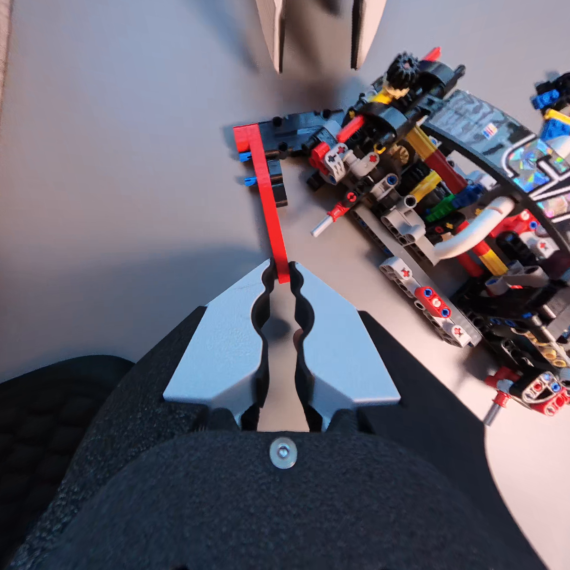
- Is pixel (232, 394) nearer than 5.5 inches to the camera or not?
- Yes
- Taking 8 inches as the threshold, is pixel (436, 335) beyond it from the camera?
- No
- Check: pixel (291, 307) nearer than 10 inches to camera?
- Yes
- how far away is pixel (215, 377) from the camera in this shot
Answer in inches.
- About 2.7 inches
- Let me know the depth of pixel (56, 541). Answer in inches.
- About 1.6 inches
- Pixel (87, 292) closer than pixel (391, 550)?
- No
